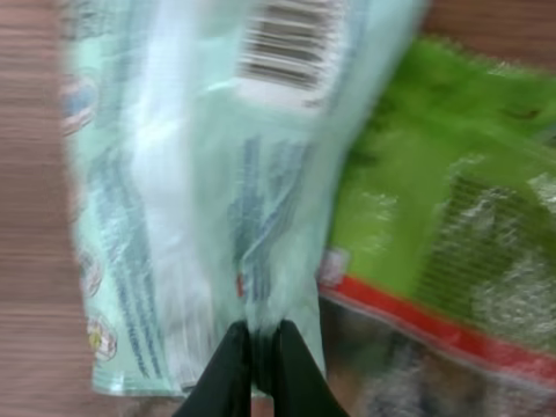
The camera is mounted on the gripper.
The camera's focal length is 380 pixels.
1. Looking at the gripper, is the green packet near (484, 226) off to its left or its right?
Looks like right.
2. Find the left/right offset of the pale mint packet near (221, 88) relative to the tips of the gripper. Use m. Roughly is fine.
My estimate is 0.01 m to the left.
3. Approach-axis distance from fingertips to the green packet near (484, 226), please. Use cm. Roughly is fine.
2 cm forward.
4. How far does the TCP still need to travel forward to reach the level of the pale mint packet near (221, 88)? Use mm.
Around 35 mm to go.
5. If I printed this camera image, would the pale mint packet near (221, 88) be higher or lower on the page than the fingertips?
The pale mint packet near (221, 88) is higher in the camera image.
